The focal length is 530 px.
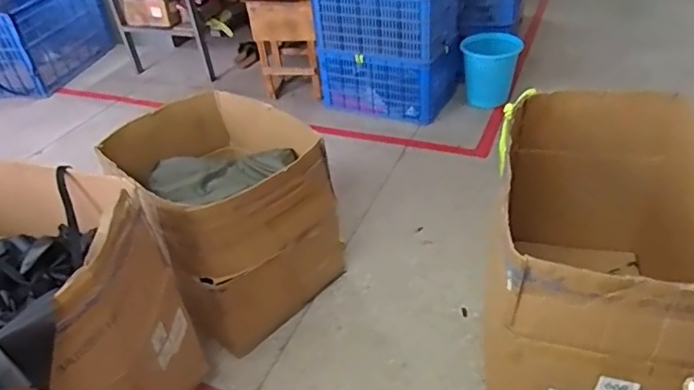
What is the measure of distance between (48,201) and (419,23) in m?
1.477

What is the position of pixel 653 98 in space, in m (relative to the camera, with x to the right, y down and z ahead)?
(0.750, -0.235, 1.291)

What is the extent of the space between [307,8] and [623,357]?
1.920m

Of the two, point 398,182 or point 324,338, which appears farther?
point 398,182

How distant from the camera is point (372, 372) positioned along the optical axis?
1.444 m

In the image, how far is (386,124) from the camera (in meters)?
2.449

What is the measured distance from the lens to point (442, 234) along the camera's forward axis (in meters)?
1.802

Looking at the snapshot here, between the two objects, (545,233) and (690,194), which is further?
(545,233)

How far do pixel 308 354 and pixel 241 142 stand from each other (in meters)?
0.745

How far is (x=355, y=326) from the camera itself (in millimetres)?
1571

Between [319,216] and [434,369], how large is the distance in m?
0.517

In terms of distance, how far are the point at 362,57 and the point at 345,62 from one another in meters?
0.102

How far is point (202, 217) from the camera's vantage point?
124.6 cm

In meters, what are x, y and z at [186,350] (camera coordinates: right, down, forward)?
(-0.372, 0.361, 1.221)

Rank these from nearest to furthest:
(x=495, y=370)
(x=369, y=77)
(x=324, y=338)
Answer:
(x=495, y=370), (x=324, y=338), (x=369, y=77)

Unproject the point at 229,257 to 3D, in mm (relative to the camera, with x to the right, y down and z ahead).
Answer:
(-296, 157, 1326)

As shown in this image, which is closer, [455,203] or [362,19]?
[455,203]

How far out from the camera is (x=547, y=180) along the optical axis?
1585mm

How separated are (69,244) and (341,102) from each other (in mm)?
1619

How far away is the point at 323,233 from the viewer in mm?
1519

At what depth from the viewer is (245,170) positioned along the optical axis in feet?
5.193

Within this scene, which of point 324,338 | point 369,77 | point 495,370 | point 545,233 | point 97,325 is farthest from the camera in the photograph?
point 369,77

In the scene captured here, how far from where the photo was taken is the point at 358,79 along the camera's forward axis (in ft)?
7.924
